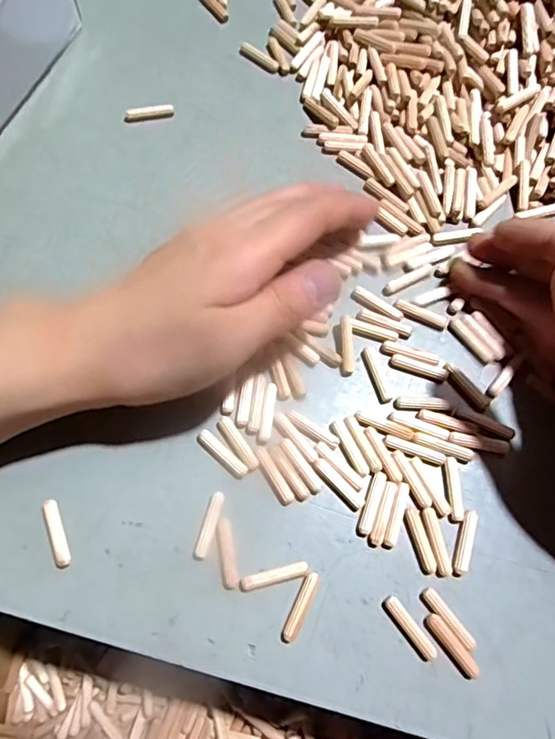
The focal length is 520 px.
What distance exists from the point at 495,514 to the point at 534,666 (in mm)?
64

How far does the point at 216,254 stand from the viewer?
21.3cm

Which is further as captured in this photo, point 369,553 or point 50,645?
point 50,645

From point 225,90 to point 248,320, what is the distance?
7.77 inches

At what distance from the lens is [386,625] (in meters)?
0.228

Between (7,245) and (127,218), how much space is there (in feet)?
0.212

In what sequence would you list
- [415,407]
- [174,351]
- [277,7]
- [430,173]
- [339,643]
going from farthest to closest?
[277,7], [430,173], [415,407], [339,643], [174,351]

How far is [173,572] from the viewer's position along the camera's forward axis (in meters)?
0.231

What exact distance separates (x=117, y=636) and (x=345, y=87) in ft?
1.053

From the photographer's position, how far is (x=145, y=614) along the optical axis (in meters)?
0.225

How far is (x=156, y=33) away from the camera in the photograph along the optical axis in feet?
1.090

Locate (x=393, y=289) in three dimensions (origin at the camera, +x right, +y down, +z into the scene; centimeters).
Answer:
(6.3, -4.3, 27.9)

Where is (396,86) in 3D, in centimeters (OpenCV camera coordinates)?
(7.1, -16.8, 30.7)

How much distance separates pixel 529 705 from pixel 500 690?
0.52 inches

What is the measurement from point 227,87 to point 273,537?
27.3cm

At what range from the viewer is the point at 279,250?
0.223 m

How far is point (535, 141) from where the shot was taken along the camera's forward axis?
0.307m

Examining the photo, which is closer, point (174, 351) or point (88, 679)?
point (174, 351)

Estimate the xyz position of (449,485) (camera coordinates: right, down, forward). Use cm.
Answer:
(8.2, 5.5, 24.5)

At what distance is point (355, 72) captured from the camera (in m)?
0.320

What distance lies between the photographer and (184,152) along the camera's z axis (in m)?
0.308

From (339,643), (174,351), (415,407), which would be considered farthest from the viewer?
(415,407)

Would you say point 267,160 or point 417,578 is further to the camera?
point 267,160
